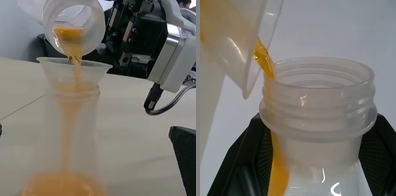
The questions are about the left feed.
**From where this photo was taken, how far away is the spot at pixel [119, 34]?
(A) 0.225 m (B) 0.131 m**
A

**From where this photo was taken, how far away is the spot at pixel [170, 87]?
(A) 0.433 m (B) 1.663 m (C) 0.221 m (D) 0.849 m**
C

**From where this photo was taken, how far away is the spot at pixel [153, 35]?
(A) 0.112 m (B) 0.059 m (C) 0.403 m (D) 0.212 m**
D

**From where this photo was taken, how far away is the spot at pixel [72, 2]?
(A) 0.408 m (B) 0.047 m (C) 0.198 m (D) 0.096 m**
C

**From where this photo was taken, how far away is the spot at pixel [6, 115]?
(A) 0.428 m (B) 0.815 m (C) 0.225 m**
A

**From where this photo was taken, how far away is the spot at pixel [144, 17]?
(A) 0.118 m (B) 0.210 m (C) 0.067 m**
B

